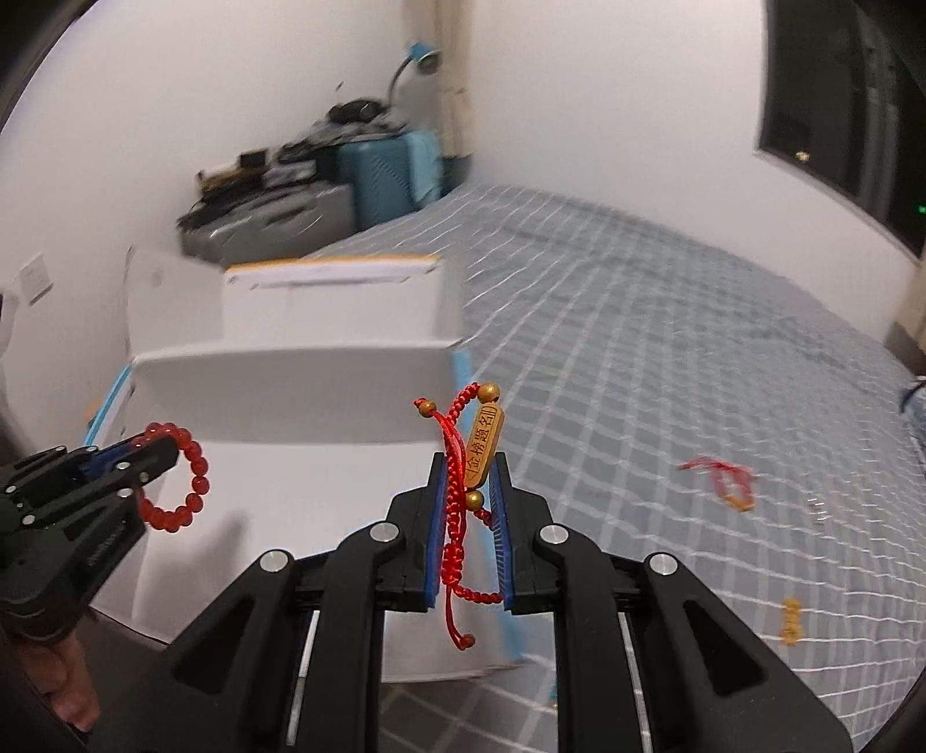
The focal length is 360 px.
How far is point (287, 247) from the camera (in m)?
0.73
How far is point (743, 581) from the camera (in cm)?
23.5
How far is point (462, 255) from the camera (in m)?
0.78
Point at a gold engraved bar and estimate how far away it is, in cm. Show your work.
Pixel: (484, 446)
Endpoints: (470, 489), (494, 402)
Span in pixels = sqrt((494 - 470)**2 + (489 - 402)**2) = 90 px
Actual span ~ 3.0 cm
Distance from the camera = focal length * actual span / span in pixels = 360 * 3.0 / 90 = 12.0 cm
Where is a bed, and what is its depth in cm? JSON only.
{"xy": [666, 348], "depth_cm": 56.8}
